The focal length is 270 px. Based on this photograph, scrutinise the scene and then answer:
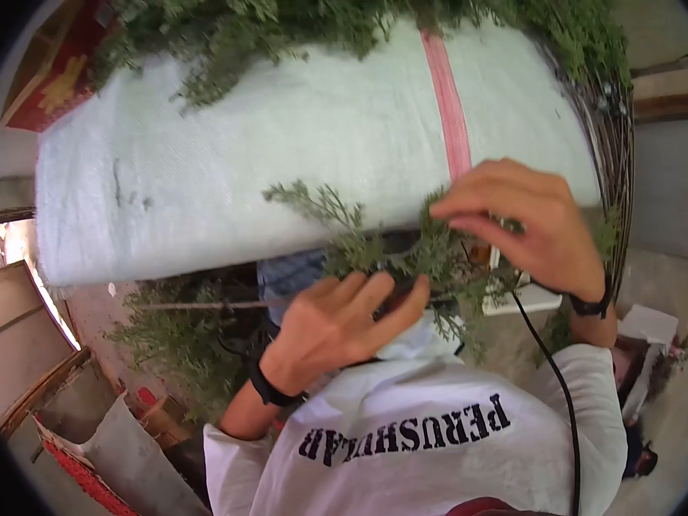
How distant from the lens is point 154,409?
35.84 inches

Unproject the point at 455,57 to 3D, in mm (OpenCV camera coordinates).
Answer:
(124, -231, 218)

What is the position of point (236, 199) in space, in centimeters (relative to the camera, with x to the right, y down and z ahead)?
(-10.0, -5.3, 22.5)

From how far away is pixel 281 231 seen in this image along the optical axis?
0.242 meters

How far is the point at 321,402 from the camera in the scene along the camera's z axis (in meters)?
0.295

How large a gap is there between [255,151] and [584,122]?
18.44 inches

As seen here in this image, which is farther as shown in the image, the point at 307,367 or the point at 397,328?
the point at 307,367

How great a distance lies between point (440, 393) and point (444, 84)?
35.3 centimetres

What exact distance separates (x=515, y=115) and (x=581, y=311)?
23.7cm

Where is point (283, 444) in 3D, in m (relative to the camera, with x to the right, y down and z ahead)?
(-0.073, 0.215, 0.245)

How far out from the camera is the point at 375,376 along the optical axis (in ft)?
1.070

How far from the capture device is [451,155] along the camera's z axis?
0.781 feet

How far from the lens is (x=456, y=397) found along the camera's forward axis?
10.11 inches

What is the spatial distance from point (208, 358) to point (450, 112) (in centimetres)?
76.8

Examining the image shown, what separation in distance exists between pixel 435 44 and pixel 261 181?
24.8 cm

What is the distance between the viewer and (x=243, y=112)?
0.686ft

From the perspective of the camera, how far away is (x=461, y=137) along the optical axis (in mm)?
235

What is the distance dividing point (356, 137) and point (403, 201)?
0.075 metres

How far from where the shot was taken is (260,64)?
20.0 cm
